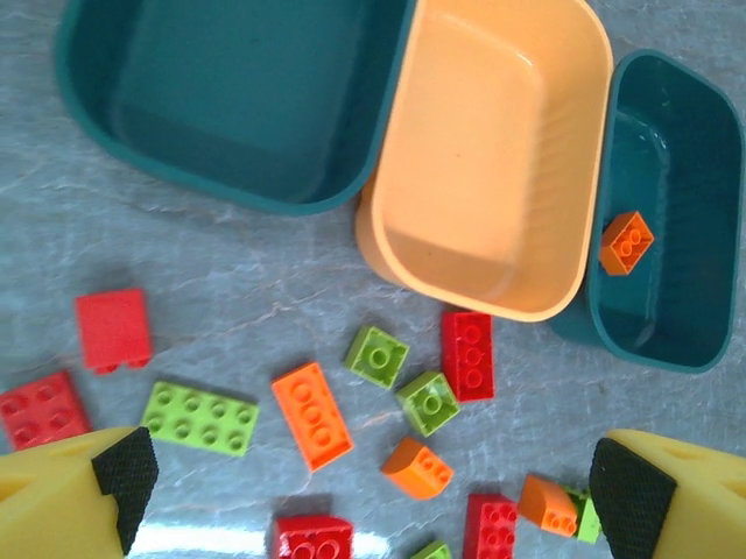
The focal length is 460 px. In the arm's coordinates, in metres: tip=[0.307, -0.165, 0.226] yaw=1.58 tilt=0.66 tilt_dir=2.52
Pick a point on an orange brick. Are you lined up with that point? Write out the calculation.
Orange brick: at (311, 415)
Where the gripper would land if lowered straight down: (236, 357)
Gap right in the picture ≈ 0.047 m
Gap up in the picture ≈ -0.039 m
Picture right, in the arm's axes = (cos(yaw), sin(yaw)) = (cos(1.58), sin(1.58)) = (-0.009, 1.000)
Picture up, in the arm's axes = (-sin(yaw), cos(yaw)) = (-1.000, -0.009)
Move = gap right * picture right + gap up * picture up = 0.047 * (-0.009, 1.000) + (-0.039) * (-1.000, -0.009) = (0.039, 0.047) m
New position = tip + move = (0.307, -0.165) + (0.039, 0.047) = (0.346, -0.118) m
Length of the move = sqrt(0.039^2 + 0.047^2) = 0.061 m
Lined up (within 0.02 m)? 0.061 >= 0.02, so no
